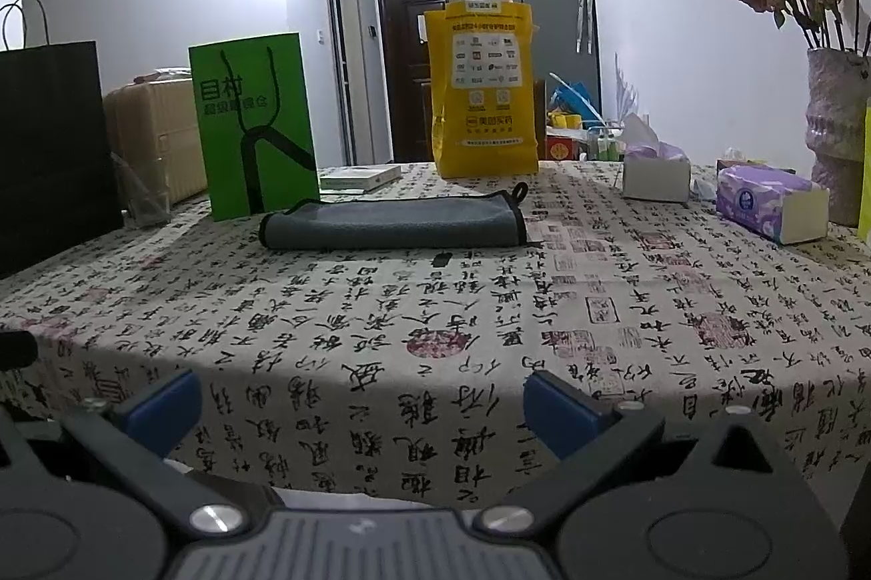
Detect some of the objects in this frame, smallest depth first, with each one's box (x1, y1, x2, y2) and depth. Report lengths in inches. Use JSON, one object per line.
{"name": "purple tissue box", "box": [716, 165, 829, 244], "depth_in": 15.3}
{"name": "dark gray folded mat", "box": [259, 183, 528, 250], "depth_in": 19.3}
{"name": "white tissue box", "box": [622, 156, 692, 203], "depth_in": 23.5}
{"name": "green paper bag", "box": [189, 33, 319, 220], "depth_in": 26.9}
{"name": "yellow plastic bag", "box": [425, 0, 538, 179], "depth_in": 31.1}
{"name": "white book", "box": [319, 164, 402, 194], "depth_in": 31.6}

